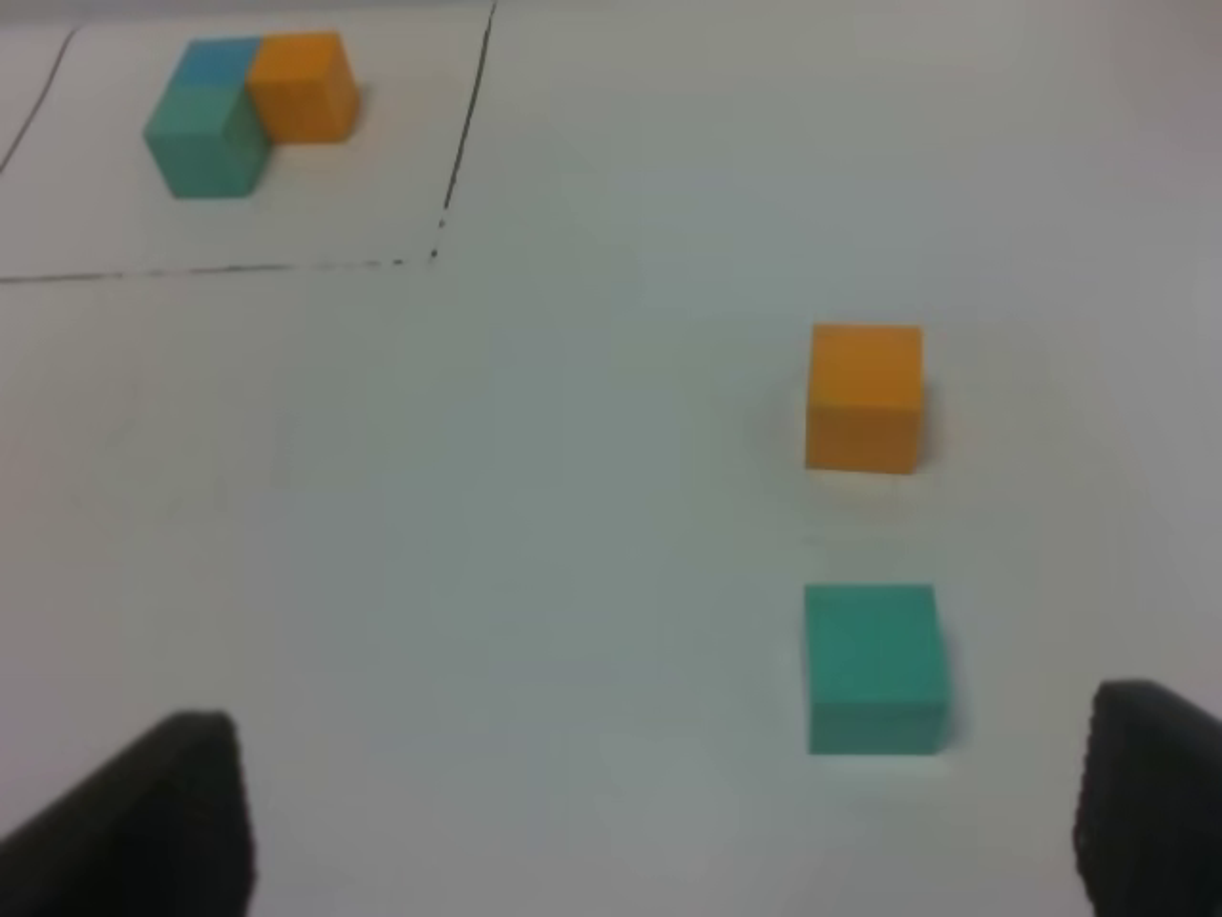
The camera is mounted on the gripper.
Question: What's the small matte orange cube located at (863, 396)'s width, in cm?
Answer: Around 4.0 cm

Question: Tell me how wide the small matte teal-green cube located at (873, 665) is. Report lengths in cm.
Answer: Around 4.1 cm

Question: Can you tell how far the plain white worktop is from the camera, in cm?
Answer: Around 43.9 cm

